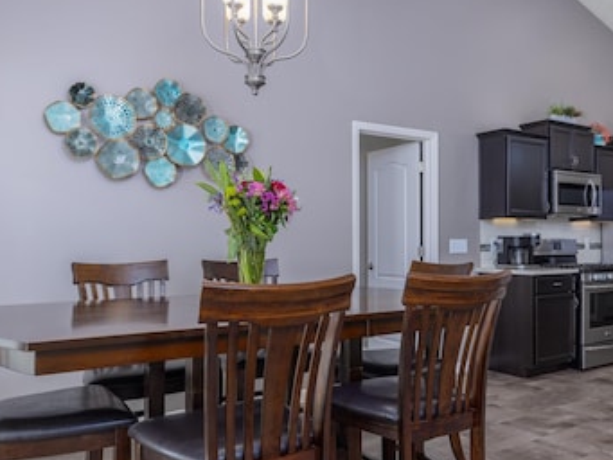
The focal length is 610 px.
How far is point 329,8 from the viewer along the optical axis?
448 centimetres

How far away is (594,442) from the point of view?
10.3 ft

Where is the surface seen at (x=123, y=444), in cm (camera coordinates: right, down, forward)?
(-55, 66, 186)

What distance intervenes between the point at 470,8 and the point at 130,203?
11.2ft

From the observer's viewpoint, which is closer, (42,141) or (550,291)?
(42,141)

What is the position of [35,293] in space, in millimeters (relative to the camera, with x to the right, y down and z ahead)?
(-1462, 356, 3427)

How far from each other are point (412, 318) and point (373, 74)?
10.6 ft

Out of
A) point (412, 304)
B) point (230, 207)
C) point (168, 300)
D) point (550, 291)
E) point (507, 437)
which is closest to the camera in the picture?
point (412, 304)

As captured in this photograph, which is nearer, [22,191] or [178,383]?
[178,383]

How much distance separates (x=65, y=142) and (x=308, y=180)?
156cm

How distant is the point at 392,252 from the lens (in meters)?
5.34

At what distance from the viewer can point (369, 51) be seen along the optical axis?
466 centimetres

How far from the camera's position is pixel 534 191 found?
5.22 metres

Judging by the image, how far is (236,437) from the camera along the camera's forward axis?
5.33 ft

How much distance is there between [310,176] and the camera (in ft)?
14.2

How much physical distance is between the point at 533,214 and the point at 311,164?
7.03 feet

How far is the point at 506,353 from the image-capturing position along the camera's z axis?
4.92 m

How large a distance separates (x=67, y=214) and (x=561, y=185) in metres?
4.09

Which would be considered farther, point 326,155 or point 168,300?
point 326,155

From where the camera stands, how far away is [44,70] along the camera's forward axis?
138 inches

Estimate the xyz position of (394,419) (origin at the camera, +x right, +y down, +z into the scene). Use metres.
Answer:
(0.28, 0.60, 1.86)

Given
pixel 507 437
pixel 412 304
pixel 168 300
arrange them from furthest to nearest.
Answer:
pixel 507 437 → pixel 168 300 → pixel 412 304

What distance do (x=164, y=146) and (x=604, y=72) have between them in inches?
193
